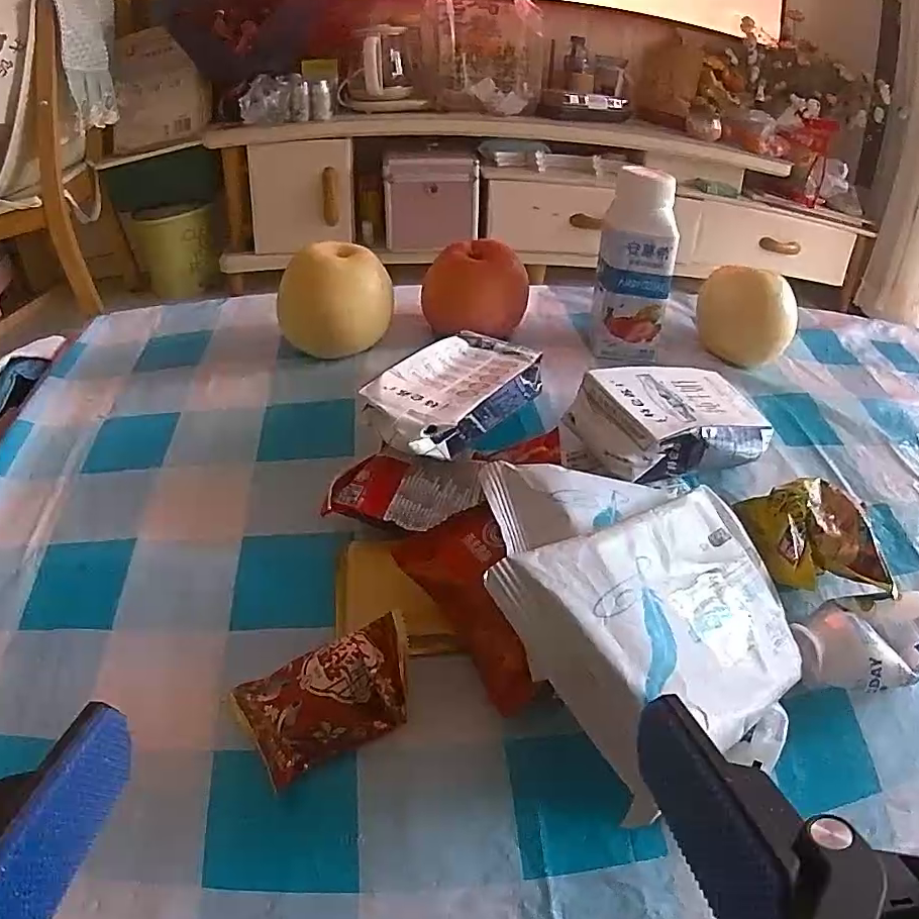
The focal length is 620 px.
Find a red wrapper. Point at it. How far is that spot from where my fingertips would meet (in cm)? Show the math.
Where the fingertips would meet: pixel (387, 695), depth ≈ 13.1 cm
Red wrapper: pixel (325, 704), depth ≈ 21.2 cm
Ahead = object depth − fingertip depth = 21.2 − 13.1 = 8.1 cm
Right of the fingertips ≈ -2.2 cm
Down from the fingertips ≈ 2.5 cm
Straight-line distance = √(ahead² + right² + down²) = √(8.1² + (-2.2)² + 2.5²) = 8.8 cm
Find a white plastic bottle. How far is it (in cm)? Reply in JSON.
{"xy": [639, 225], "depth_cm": 34.0}
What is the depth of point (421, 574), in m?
0.246
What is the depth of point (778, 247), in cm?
128.1
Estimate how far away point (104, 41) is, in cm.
98.0
